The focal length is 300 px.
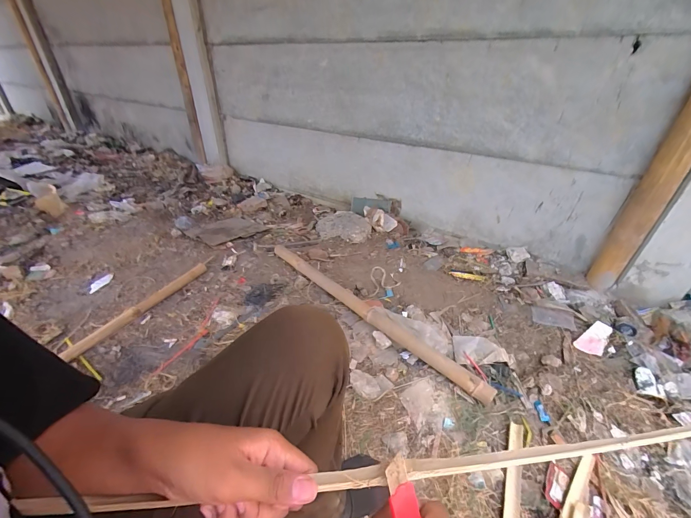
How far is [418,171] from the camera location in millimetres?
1392

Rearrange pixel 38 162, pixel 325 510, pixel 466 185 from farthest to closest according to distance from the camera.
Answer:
1. pixel 38 162
2. pixel 466 185
3. pixel 325 510

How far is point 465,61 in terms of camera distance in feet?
3.502

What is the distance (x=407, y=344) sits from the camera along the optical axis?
91.6 centimetres

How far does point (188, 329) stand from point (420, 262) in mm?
934

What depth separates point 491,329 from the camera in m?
1.011

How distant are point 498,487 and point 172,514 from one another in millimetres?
645

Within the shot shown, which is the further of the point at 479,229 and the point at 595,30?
the point at 479,229

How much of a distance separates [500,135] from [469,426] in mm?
1035

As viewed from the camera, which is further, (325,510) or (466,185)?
(466,185)

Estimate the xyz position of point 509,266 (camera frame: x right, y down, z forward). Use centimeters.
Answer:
(68.9, 3.1, 124.1)

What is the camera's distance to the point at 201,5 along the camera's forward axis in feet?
4.691

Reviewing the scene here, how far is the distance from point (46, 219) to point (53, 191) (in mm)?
247

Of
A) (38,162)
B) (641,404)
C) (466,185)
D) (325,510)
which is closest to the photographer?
(325,510)

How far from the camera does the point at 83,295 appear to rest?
1.079 metres

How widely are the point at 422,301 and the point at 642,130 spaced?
33.86 inches

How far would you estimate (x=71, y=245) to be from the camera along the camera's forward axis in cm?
129.0

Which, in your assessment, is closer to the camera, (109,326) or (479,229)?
(109,326)

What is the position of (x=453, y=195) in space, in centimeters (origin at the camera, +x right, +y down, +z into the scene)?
(50.2, -29.6, 137.9)

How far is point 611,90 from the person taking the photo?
917mm

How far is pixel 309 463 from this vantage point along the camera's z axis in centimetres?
26.5

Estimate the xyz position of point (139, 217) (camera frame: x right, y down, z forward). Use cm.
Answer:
(-105.8, -21.2, 151.7)

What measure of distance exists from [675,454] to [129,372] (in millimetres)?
1374
